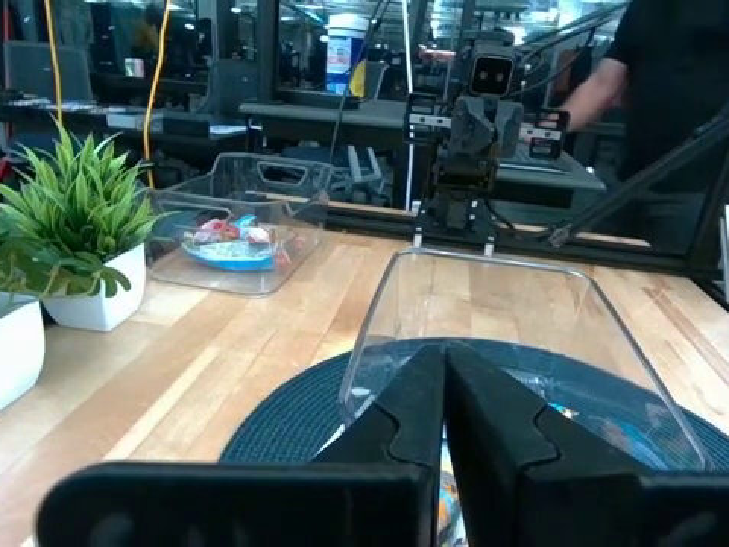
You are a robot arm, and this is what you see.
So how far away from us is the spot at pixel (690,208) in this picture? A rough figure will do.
76 centimetres
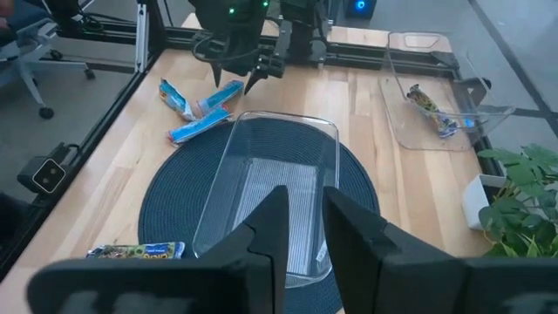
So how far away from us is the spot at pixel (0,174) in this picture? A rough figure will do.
134 centimetres
